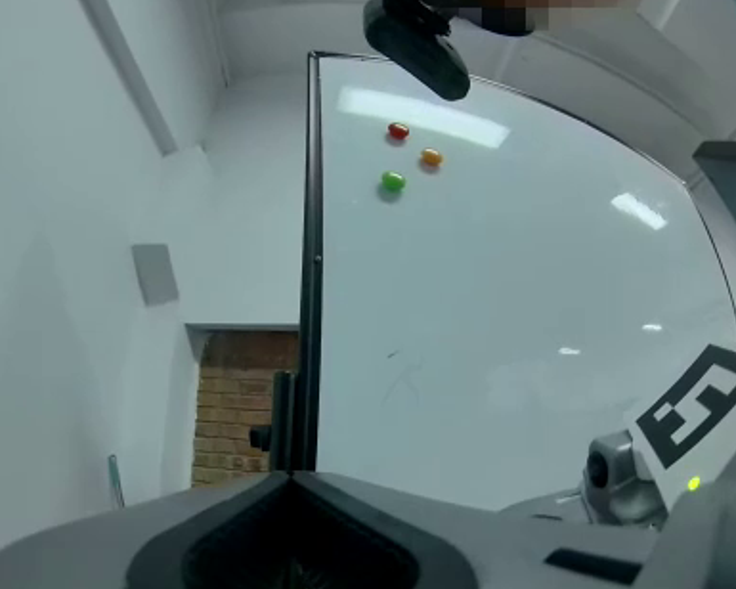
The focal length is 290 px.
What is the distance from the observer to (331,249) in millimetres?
286

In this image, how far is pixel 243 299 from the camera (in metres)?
0.935

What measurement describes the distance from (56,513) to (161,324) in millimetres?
646

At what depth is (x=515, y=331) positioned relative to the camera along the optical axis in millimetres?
301

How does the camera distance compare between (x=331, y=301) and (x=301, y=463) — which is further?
(x=331, y=301)

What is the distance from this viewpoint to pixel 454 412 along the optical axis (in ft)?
0.828

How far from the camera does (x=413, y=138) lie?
38.7 centimetres

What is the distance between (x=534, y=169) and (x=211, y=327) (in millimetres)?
987

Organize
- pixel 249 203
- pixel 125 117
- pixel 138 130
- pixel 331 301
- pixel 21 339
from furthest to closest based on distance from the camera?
pixel 249 203 > pixel 138 130 > pixel 125 117 > pixel 21 339 > pixel 331 301

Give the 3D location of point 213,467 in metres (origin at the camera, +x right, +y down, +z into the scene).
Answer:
(-0.518, 0.609, 0.794)

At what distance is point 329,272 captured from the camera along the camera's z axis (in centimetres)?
27.5

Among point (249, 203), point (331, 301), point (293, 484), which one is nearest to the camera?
point (293, 484)

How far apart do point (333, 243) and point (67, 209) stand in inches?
28.42

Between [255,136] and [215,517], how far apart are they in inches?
60.87

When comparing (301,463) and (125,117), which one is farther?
(125,117)

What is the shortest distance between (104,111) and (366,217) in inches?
35.87

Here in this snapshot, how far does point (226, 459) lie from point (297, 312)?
0.588 m

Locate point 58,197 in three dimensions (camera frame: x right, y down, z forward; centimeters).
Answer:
(-70.1, -26.9, 42.7)

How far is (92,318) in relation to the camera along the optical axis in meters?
0.544

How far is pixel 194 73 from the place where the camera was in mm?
1029

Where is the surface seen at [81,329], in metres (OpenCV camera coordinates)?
(-0.713, 0.069, 0.495)

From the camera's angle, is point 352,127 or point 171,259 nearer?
point 352,127

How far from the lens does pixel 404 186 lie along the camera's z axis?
339mm
